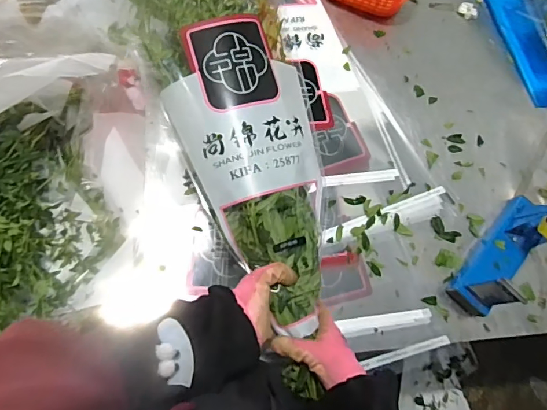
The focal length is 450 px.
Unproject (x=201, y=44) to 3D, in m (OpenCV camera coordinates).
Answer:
(-0.099, -0.224, 0.593)

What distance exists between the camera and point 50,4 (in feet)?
3.093

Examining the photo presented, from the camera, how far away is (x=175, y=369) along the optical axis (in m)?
0.452

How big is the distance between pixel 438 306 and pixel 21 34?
42.49 inches

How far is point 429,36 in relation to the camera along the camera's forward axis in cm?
84.0

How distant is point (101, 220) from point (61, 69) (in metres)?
0.339

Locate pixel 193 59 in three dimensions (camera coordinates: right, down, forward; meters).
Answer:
(-0.109, -0.201, 0.589)

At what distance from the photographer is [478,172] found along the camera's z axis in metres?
0.789

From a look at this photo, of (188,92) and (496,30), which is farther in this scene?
(496,30)

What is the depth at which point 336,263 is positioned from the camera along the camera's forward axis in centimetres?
71.6

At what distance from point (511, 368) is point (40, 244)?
1416 millimetres

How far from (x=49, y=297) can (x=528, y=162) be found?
896mm

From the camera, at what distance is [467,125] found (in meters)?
0.801

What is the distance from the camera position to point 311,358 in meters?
0.543

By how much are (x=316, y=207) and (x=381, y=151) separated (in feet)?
0.695

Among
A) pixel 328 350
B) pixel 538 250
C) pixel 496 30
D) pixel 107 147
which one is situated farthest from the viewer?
pixel 107 147

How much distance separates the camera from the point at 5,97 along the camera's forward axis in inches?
36.13

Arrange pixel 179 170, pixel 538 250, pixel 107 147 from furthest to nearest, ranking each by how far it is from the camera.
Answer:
pixel 107 147 → pixel 538 250 → pixel 179 170

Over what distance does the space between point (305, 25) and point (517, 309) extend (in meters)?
0.603

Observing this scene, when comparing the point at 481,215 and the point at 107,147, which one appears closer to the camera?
the point at 481,215

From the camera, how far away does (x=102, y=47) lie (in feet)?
3.244

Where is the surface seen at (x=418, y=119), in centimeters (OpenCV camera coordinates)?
(26.0, -15.6, 79.4)

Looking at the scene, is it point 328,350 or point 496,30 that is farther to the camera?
point 496,30
